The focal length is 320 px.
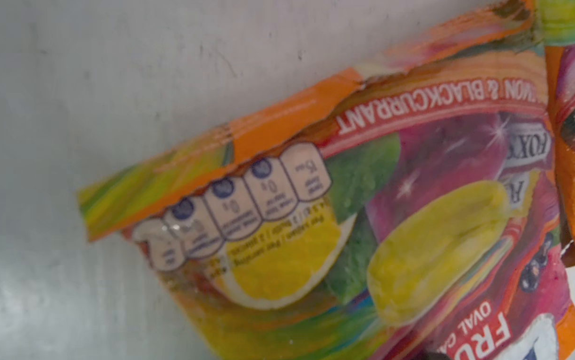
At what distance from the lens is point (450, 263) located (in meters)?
0.086

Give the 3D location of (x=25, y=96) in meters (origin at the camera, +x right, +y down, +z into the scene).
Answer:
(-0.056, -0.017, 0.074)

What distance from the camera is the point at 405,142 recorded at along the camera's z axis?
7.8 cm

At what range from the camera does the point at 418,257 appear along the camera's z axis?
0.267ft

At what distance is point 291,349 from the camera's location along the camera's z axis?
7.6cm

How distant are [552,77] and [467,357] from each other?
9.2 cm

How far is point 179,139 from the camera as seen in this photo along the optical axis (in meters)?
0.085

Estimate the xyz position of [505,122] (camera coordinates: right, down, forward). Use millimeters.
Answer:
(62, -15, 85)

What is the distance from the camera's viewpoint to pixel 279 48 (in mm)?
88

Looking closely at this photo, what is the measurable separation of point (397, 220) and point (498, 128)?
39 mm

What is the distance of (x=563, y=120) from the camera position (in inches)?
4.07

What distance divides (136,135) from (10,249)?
36mm

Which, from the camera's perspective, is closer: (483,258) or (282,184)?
(282,184)

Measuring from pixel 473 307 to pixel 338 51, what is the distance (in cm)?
8.6

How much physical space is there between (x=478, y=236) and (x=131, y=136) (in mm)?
98

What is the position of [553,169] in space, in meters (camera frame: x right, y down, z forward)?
(0.089, -0.003, 0.098)

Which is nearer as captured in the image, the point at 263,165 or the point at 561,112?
the point at 263,165

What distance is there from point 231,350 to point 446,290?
0.061 meters

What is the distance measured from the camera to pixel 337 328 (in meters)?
0.078

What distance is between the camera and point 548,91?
0.094 m
